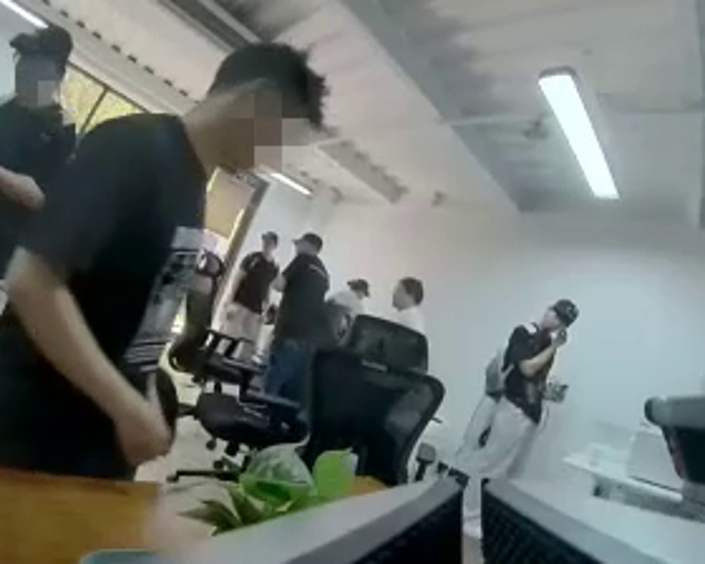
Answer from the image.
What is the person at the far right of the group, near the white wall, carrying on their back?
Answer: A backpack
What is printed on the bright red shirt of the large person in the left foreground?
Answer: The shirt is black, not red
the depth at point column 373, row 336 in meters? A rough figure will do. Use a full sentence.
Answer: Point column 373, row 336 appears at a camera distance of 1.4 m.
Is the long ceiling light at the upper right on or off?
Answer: On
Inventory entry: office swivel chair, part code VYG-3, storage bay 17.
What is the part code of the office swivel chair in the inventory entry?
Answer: VYG-3
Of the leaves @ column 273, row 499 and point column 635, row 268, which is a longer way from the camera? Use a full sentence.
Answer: Looking at the leaves @ column 273, row 499 and point column 635, row 268, the one further back is point column 635, row 268.
